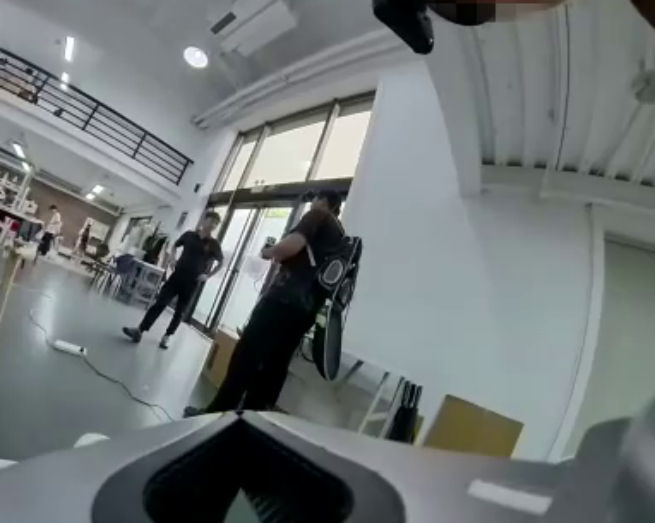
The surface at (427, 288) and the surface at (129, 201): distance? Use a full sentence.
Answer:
As the crow flies, the surface at (427, 288) to the surface at (129, 201) is 627 cm.
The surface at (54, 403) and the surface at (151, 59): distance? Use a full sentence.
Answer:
As the crow flies, the surface at (54, 403) to the surface at (151, 59) is 655 cm.
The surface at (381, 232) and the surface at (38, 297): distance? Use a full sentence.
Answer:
As the crow flies, the surface at (381, 232) to the surface at (38, 297) is 353 cm.
